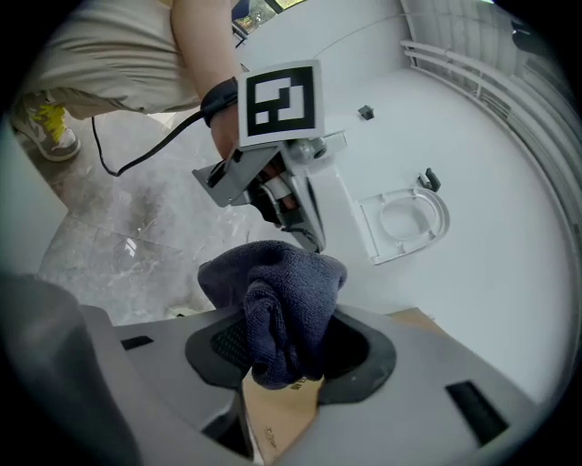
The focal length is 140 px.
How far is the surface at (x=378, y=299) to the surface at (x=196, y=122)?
1.487 m.
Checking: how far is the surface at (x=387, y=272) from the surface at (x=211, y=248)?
1.025 m.
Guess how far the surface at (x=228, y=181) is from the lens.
0.134 m.
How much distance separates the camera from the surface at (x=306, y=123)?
0.080 m.
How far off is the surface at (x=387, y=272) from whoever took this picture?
0.805 m.
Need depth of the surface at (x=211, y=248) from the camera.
0.422 m.
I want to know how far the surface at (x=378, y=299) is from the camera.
0.789 m.
